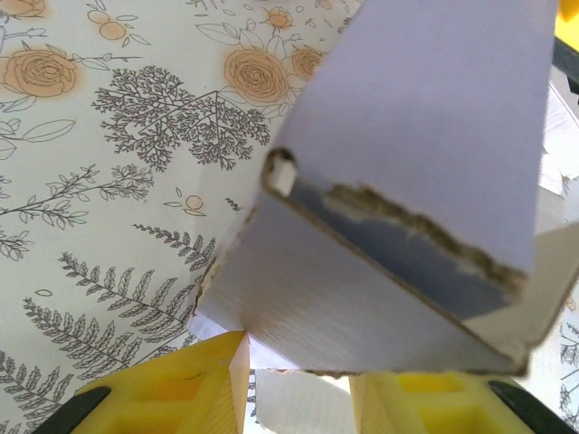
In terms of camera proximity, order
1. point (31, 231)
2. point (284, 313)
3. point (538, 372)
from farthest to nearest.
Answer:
point (538, 372) > point (31, 231) > point (284, 313)

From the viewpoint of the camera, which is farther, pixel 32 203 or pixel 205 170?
pixel 205 170

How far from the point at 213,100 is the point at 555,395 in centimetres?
26.2

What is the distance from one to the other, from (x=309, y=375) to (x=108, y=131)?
5.67 inches

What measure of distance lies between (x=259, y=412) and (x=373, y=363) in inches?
3.82

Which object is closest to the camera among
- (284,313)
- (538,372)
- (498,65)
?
(498,65)

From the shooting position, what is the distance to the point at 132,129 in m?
0.166

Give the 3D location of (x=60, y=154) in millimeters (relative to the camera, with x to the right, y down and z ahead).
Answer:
(-100, -27, 150)

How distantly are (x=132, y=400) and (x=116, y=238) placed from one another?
0.100m

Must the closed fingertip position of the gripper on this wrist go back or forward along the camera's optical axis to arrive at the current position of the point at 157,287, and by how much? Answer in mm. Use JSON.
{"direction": "forward", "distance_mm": 52}

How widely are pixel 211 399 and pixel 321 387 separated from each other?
11.0 centimetres

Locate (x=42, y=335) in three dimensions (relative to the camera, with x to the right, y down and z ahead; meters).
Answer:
(-0.090, 0.043, 0.126)

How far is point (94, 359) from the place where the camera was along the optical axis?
0.129 m

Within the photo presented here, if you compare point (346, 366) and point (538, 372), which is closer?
point (346, 366)

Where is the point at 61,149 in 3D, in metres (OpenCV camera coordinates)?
(-0.100, -0.029, 0.151)

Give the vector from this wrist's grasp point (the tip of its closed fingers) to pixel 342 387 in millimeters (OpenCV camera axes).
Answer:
(21, 43, 67)

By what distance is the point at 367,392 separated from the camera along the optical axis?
2.82 inches

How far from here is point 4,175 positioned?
0.456ft

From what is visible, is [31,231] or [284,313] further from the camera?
[31,231]

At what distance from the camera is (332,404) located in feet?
0.516

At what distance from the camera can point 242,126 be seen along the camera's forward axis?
0.625 feet

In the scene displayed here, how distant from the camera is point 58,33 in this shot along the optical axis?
16.9 cm

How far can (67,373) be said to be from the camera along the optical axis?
125mm

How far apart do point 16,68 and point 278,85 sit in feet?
0.418

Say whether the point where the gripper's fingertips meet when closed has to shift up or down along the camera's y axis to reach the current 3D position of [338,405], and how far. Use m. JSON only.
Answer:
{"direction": "down", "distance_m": 0.051}

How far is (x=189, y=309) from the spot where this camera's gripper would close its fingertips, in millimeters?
71

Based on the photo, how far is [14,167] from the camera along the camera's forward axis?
14.1 cm
